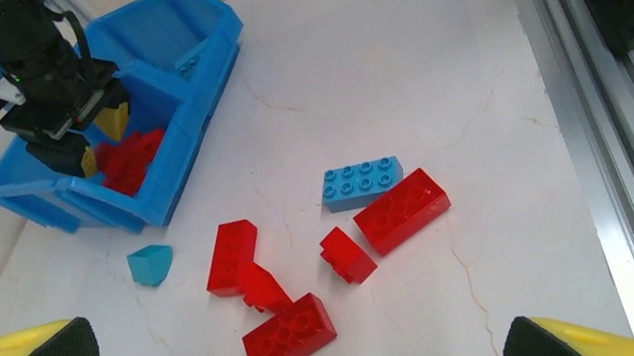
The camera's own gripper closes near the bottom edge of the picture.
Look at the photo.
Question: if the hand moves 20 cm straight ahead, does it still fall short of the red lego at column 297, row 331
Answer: no

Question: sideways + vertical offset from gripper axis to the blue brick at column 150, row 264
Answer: left by 14.2 cm, then down by 17.6 cm

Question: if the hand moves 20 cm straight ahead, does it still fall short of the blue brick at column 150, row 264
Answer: yes

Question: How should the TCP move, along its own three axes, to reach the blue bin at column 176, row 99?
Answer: left by 13.5 cm, then down by 4.7 cm, then forward by 39.8 cm

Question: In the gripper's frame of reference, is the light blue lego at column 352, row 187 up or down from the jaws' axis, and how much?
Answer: down by 7.7 cm

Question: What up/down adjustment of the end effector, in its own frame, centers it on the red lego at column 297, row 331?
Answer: down by 15.0 cm

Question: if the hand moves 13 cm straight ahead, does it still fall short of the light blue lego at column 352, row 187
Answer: yes

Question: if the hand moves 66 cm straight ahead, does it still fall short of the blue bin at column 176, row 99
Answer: no

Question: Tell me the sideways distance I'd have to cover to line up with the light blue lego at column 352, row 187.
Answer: right by 4.5 cm

